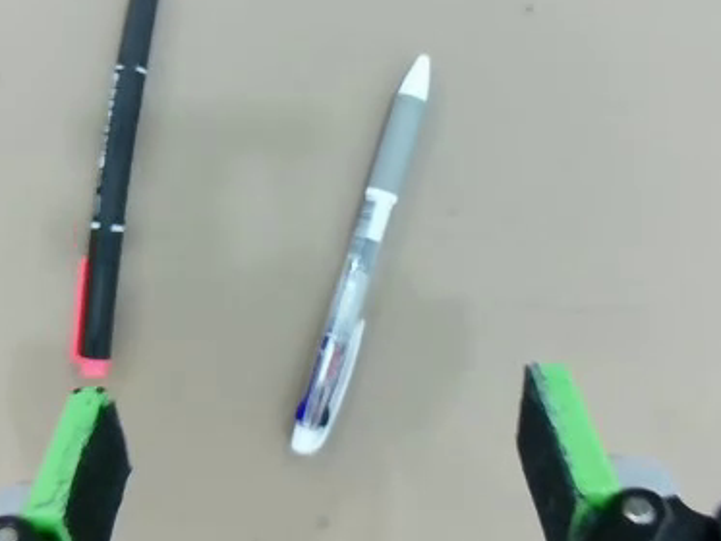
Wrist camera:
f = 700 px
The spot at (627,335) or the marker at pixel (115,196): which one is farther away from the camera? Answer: The spot at (627,335), it's more distant.
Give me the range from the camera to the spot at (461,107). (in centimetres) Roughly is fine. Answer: Depth: 25 cm.
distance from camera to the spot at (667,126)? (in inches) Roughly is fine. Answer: That's 11 in.
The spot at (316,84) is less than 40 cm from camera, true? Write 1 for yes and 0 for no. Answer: 1
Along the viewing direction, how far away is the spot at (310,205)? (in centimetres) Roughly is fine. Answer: Depth: 24 cm.
